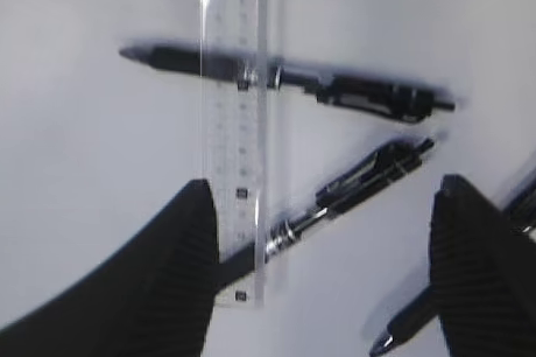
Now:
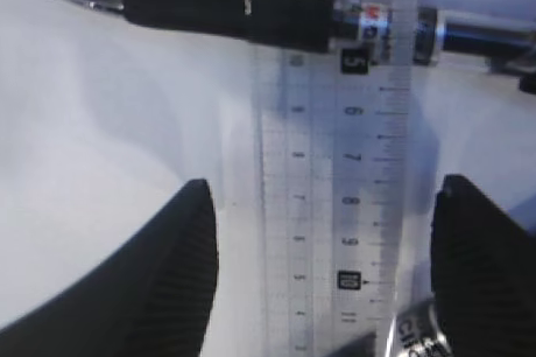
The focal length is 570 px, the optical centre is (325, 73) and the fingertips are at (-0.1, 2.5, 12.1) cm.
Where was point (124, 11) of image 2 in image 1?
[150, 64]
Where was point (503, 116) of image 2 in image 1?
[314, 114]
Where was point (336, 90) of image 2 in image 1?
[235, 97]
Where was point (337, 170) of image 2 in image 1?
[236, 134]
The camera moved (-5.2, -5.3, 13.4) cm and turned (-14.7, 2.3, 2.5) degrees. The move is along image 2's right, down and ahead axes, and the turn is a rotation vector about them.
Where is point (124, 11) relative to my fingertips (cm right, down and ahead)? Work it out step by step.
In image 1: (150, 64)
Lens distortion: small
Corrected for the turn = (150, 64) rotated by (14.7, -2.3, -2.5) degrees = (114, -79)
Parallax in y = -79 - 11 = -90 px
Pixels from centre = -79 - 73 = -152 px
Depth = (focal length × move down - pixels from centre × move ahead) / parallax = (570 × (-5.3) - (-152) × 13.4) / (-90) = (-3021 - (-2036.8)) / (-90) = -984.2 / (-90) = 10.9 cm
Right of the camera = (x - centre x) × depth / focal length = (124 - 325) × 10.9 / 570 = -3.8 cm
Down from the camera = (y - centre y) × depth / focal length = (11 - 73) × 10.9 / 570 = -1.2 cm
From the fingertips = (right, down, depth) - fingertips = (-3.8, -1.2, 10.9) - (-0.1, 2.5, 12.1) = (-3.7, -3.7, -1.2) cm
If I closed now, would that point be between the fingertips? no
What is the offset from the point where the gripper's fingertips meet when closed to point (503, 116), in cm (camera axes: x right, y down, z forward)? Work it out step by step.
In image 1: (314, 114)
Lens distortion: small
Corrected for the turn = (314, 114) rotated by (14.7, -2.3, -2.5) degrees = (289, -33)
Parallax in x = 289 - 503 = -214 px
Pixels from centre = 289 - 325 = -36 px
Depth = (focal length × move right - pixels from centre × move ahead) / parallax = (570 × (-5.2) - (-36) × 13.4) / (-214) = (-2964 - (-482.4)) / (-214) = -2481.6 / (-214) = 11.6 cm
Right of the camera = (x - centre x) × depth / focal length = (503 - 325) × 11.6 / 570 = 3.6 cm
Down from the camera = (y - centre y) × depth / focal length = (116 - 73) × 11.6 / 570 = 0.9 cm
From the fingertips = (right, down, depth) - fingertips = (3.6, 0.9, 11.6) - (-0.1, 2.5, 12.1) = (3.7, -1.6, -0.5) cm
If I closed now, would that point be between the fingertips? maybe
